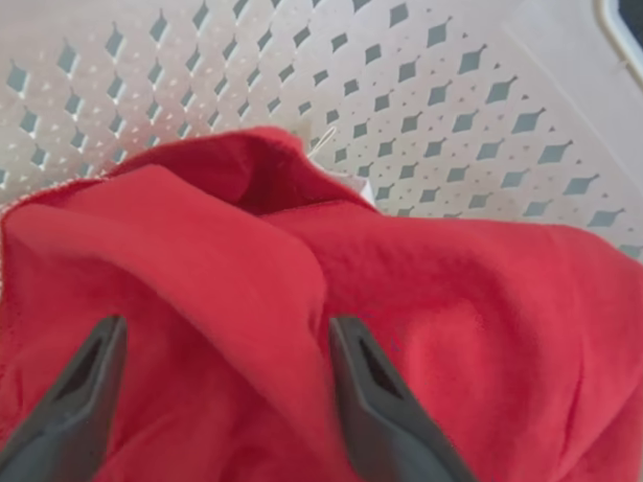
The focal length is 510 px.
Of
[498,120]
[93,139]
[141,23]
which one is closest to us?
[141,23]

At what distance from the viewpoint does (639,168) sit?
0.162 meters

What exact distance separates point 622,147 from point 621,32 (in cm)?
3.0

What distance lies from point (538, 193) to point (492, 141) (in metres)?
0.022

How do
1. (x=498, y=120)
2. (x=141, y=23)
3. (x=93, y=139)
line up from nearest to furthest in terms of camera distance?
1. (x=141, y=23)
2. (x=93, y=139)
3. (x=498, y=120)

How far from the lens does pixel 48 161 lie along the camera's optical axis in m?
0.149

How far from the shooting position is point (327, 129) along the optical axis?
21.1 centimetres

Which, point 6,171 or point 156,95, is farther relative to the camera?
point 156,95

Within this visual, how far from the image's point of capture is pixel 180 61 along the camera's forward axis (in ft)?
0.511

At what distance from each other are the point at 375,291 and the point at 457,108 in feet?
0.278

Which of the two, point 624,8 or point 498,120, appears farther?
point 498,120

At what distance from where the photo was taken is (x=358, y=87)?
195mm

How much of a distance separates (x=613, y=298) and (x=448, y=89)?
3.31 inches

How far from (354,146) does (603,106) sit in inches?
3.26

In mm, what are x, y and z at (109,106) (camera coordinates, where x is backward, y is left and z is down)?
(-151, 63, -41)

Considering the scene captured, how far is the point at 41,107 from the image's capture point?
13.2 centimetres

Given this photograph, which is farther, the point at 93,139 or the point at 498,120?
the point at 498,120

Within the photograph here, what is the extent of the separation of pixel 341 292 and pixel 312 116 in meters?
0.099

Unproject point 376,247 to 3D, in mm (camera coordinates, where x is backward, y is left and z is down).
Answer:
(-131, -13, 2)

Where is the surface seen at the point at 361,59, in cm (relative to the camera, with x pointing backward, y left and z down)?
(-18.5, -1.3, -6.1)

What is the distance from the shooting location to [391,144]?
205 millimetres

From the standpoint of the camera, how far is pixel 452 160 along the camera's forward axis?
0.638 feet

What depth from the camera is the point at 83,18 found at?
12.1 centimetres
